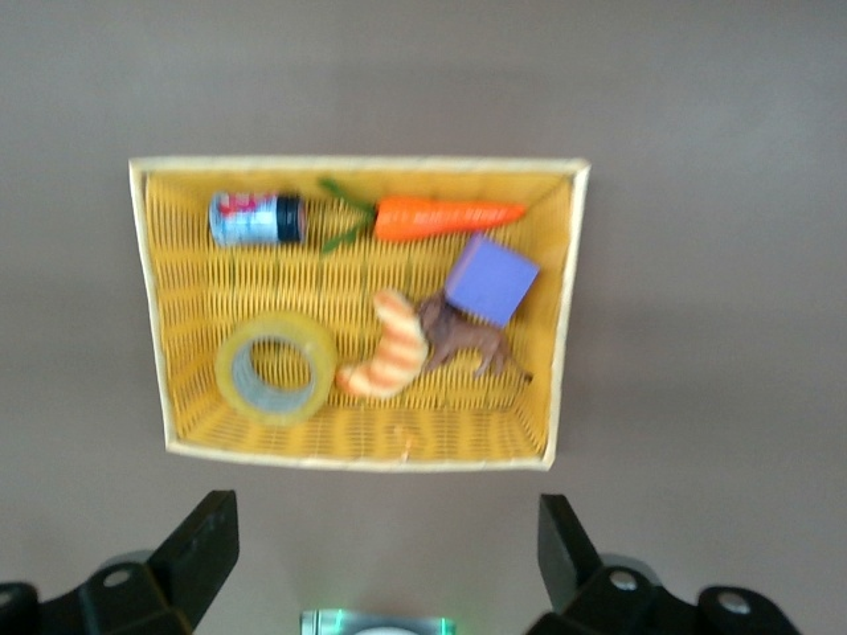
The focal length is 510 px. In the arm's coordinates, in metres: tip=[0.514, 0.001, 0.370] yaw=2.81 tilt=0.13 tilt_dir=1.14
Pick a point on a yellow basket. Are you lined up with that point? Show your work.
Yellow basket: pixel (454, 420)
Spot straight below the gripper: (417, 289)
Gap right in the image ≈ 0.038 m
Gap up in the image ≈ -0.138 m
Image right, in the arm's axes = (cos(yaw), sin(yaw)) = (cos(2.81), sin(2.81)) = (-0.946, 0.326)
Image up, in the arm's axes = (-sin(yaw), cos(yaw)) = (-0.326, -0.946)
Move = gap right × image right + gap up × image up = 0.038 × (-0.946, 0.326) + (-0.138) × (-0.326, -0.946) = (0.009, 0.143) m
Goal = tip + move = (0.514, 0.001) + (0.009, 0.143) = (0.523, 0.144) m
Length of the move = √(0.009² + 0.143²) = 0.143 m
Lined up (within 0.02 m)? 0.143 ≥ 0.02, so no
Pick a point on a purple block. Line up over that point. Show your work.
Purple block: pixel (490, 281)
Spot straight below the gripper: (417, 289)
Gap right in the image ≈ 0.067 m
Gap up in the image ≈ 0.019 m
Image right, in the arm's axes = (cos(yaw), sin(yaw)) = (cos(2.81), sin(2.81)) = (-0.946, 0.326)
Image up, in the arm's axes = (-sin(yaw), cos(yaw)) = (-0.326, -0.946)
Move = gap right × image right + gap up × image up = 0.067 × (-0.946, 0.326) + 0.019 × (-0.326, -0.946) = (-0.070, 0.004) m
Goal = tip + move = (0.514, 0.001) + (-0.070, 0.004) = (0.444, 0.005) m
Length of the move = √((-0.070)² + 0.004²) = 0.070 m
Lined up before the move (within 0.02 m)? 0.070 ≥ 0.02, so no
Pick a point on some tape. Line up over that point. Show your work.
Tape: pixel (269, 404)
Spot straight below the gripper: (417, 289)
Gap right in the image ≈ -0.156 m
Gap up in the image ≈ -0.117 m
Image right, in the arm's axes = (cos(yaw), sin(yaw)) = (cos(2.81), sin(2.81)) = (-0.946, 0.326)
Image up, in the arm's axes = (-sin(yaw), cos(yaw)) = (-0.326, -0.946)
Move = gap right × image right + gap up × image up = -0.156 × (-0.946, 0.326) + (-0.117) × (-0.326, -0.946) = (0.186, 0.060) m
Goal = tip + move = (0.514, 0.001) + (0.186, 0.060) = (0.700, 0.061) m
Length of the move = √(0.186² + 0.060²) = 0.195 m
Lined up before the move (within 0.02 m)? 0.195 ≥ 0.02, so no
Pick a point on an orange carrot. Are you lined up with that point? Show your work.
Orange carrot: pixel (404, 217)
Spot straight below the gripper: (417, 289)
Gap right in the image ≈ -0.010 m
Gap up in the image ≈ 0.074 m
Image right, in the arm's axes = (cos(yaw), sin(yaw)) = (cos(2.81), sin(2.81)) = (-0.946, 0.326)
Image up, in the arm's axes = (-sin(yaw), cos(yaw)) = (-0.326, -0.946)
Move = gap right × image right + gap up × image up = -0.010 × (-0.946, 0.326) + 0.074 × (-0.326, -0.946) = (-0.015, -0.073) m
Goal = tip + move = (0.514, 0.001) + (-0.015, -0.073) = (0.499, -0.072) m
Length of the move = √((-0.015)² + (-0.073)²) = 0.075 m
Lined up (within 0.02 m)? 0.075 ≥ 0.02, so no
